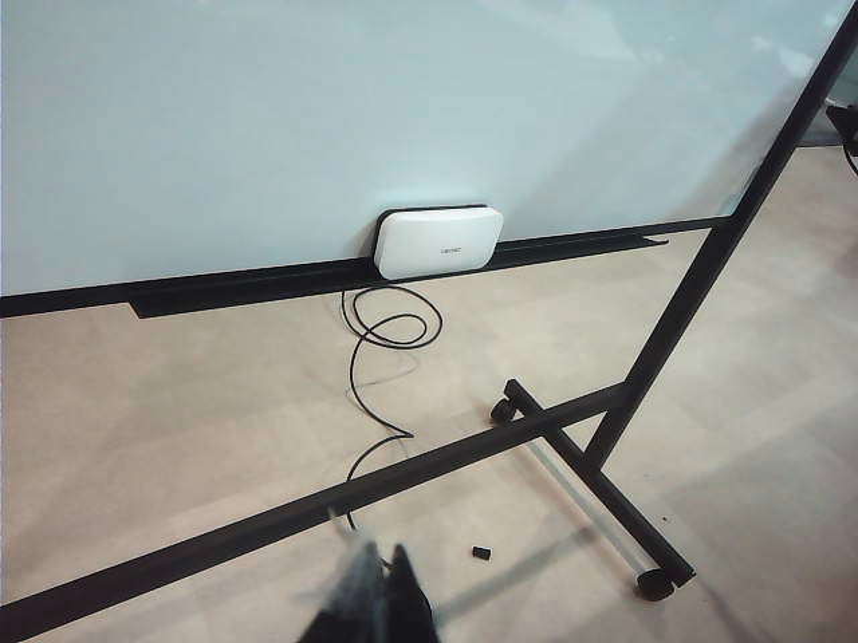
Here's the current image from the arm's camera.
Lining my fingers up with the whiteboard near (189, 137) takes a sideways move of 0.159m to the left.
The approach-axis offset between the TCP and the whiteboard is 0.344m.
